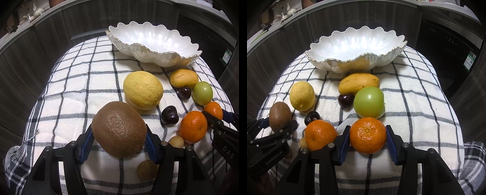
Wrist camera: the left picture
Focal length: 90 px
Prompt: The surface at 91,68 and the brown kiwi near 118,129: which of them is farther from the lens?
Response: surface at 91,68

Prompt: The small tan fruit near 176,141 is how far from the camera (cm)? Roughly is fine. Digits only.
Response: 9

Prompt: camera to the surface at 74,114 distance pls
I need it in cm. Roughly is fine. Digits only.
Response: 14

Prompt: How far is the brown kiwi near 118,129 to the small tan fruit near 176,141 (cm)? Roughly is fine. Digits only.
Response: 8

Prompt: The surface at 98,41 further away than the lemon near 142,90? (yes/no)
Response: Yes

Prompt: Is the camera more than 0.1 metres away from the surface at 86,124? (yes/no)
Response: Yes

